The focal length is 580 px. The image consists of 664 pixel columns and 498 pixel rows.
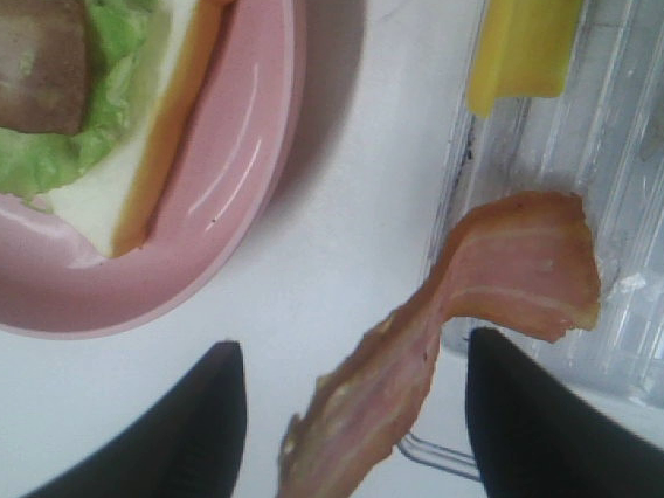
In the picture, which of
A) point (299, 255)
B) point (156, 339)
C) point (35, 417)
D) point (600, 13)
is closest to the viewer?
point (600, 13)

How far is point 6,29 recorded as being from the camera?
18.5cm

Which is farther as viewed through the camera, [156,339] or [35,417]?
[35,417]

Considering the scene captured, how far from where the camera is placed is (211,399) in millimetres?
96

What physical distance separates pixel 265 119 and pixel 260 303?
7.4cm

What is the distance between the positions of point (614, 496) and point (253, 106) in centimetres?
15.8

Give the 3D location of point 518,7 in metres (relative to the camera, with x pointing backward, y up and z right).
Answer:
(-0.119, 0.050, 0.039)

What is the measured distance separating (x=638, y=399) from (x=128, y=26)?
0.661ft

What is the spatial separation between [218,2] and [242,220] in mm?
67

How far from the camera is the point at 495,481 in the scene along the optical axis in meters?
0.105

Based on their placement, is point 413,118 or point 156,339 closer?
point 413,118

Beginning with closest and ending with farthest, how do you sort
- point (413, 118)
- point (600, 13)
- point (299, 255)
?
point (600, 13), point (413, 118), point (299, 255)

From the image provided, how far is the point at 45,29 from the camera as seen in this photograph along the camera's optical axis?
178 mm

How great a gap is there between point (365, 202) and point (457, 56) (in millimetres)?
56

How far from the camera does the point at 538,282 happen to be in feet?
0.582

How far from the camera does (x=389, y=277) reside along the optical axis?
0.681 feet

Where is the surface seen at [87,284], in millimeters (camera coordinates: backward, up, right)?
(-226, -13, -93)

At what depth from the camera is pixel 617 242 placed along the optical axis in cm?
18.3

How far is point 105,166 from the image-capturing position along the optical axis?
196mm

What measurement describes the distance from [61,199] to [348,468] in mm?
137

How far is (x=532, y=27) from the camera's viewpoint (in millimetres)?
143

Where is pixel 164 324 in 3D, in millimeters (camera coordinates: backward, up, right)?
(-241, -30, -68)

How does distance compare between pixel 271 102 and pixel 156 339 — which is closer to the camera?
pixel 271 102
